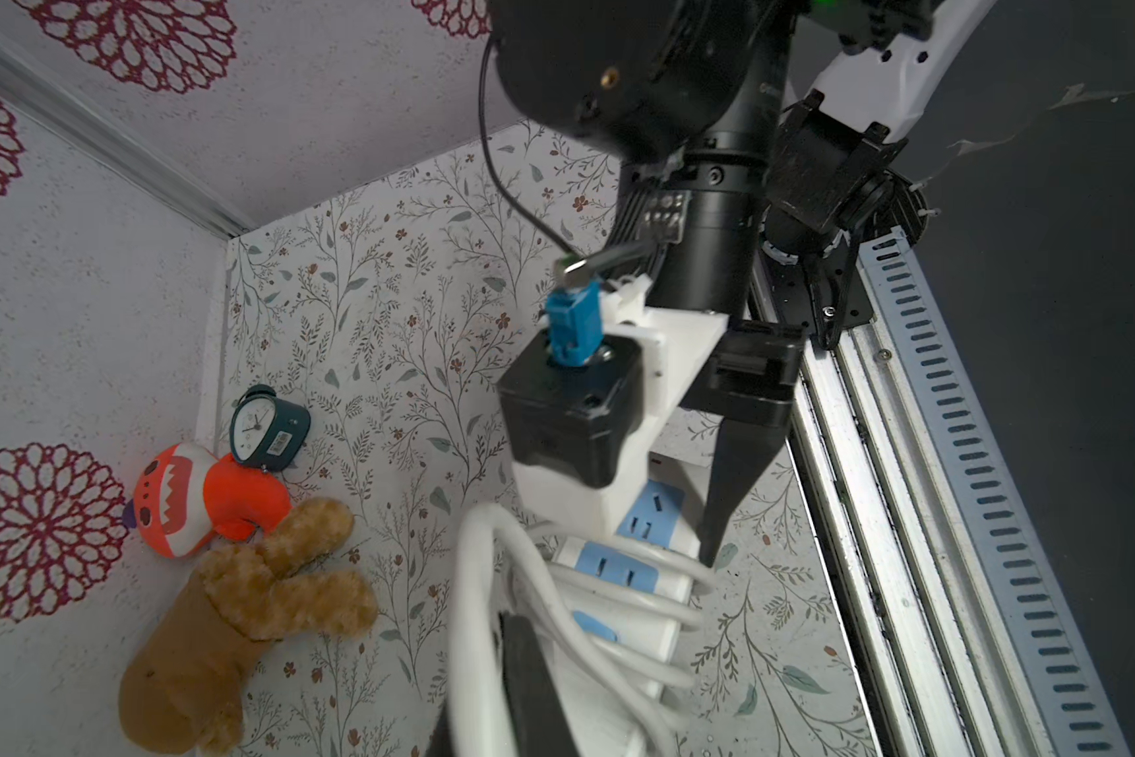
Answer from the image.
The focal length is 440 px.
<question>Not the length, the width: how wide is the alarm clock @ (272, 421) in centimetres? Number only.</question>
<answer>9.5</answer>
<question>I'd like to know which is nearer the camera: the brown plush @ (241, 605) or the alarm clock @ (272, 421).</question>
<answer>brown plush</answer>
